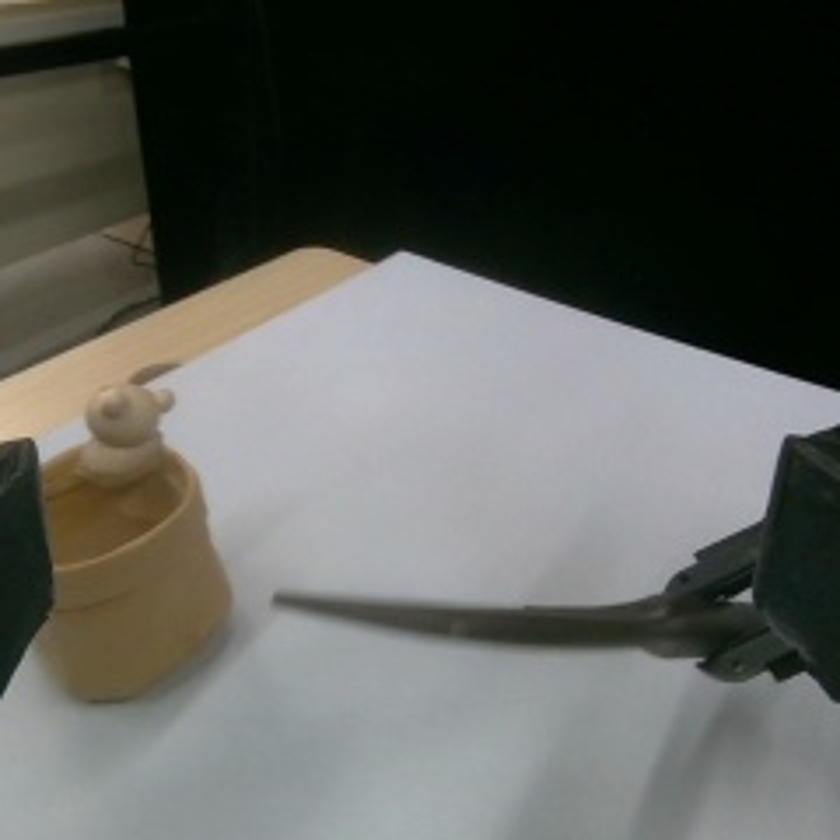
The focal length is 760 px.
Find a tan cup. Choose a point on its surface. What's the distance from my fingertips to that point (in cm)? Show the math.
Where the fingertips would meet: at (387, 471), depth ≈ 11.4 cm
Tan cup: at (138, 614), depth ≈ 27.0 cm
Ahead = object depth - fingertip depth = 27.0 - 11.4 = 15.6 cm
Right of the fingertips ≈ -7.5 cm
Down from the fingertips ≈ 6.1 cm
Distance = √(ahead² + right² + down²) = √(15.6² + (-7.5)² + 6.1²) = 18.4 cm
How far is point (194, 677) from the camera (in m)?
0.303
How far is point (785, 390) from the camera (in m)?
0.478
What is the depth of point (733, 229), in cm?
91.2
